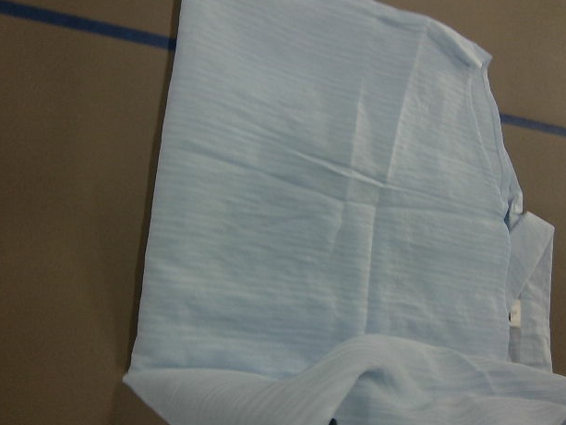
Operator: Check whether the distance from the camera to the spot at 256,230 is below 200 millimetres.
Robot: No
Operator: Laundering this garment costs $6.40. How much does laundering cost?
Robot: $6.40
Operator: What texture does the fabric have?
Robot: The fabric has fine, crinkled lines running across it, along with some creases.
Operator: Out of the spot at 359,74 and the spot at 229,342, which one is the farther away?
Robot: The spot at 359,74
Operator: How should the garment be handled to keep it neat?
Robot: Lift gently and smooth out the folds
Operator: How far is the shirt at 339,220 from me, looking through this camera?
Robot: ~356 millimetres
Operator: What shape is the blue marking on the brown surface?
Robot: A long straight strip
